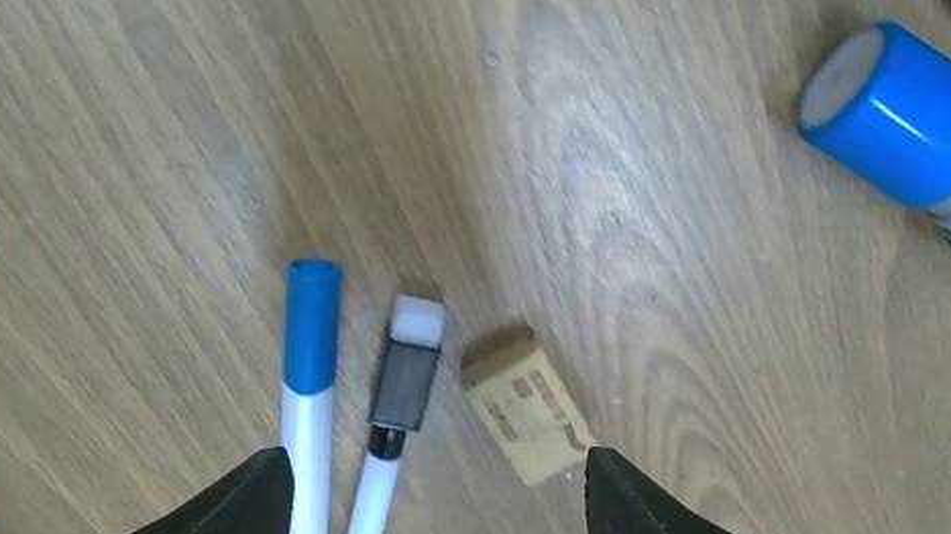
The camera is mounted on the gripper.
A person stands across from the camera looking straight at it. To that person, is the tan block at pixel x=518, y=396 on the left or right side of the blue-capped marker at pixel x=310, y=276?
Left

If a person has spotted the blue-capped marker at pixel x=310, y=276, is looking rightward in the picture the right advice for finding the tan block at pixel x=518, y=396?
Yes

